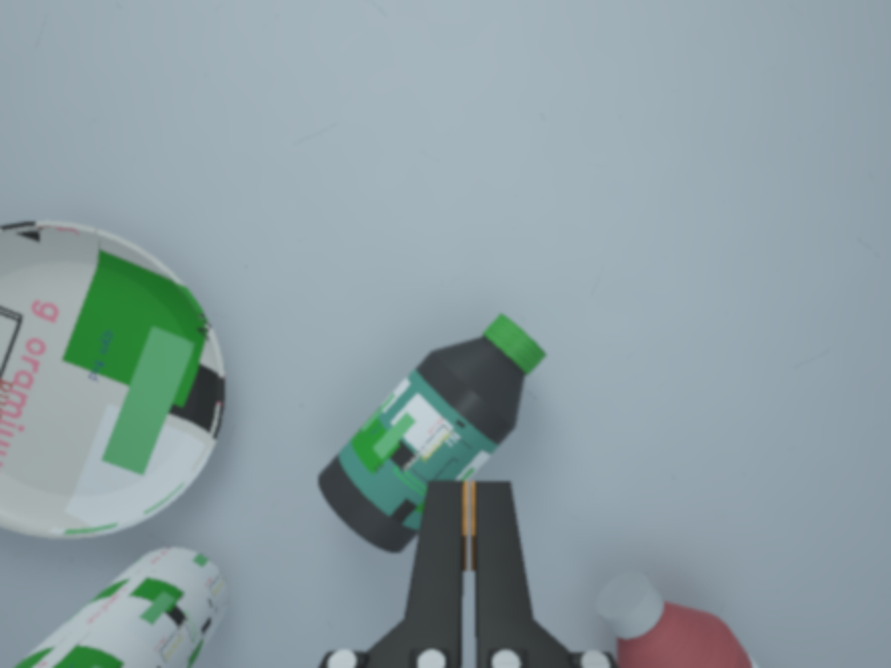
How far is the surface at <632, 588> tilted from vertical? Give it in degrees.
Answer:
0
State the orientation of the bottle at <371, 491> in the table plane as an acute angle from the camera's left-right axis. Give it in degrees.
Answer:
48
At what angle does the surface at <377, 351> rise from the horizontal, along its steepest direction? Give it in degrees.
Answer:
0
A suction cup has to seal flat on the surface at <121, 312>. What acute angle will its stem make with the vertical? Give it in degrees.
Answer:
0
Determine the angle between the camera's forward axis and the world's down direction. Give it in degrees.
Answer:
3
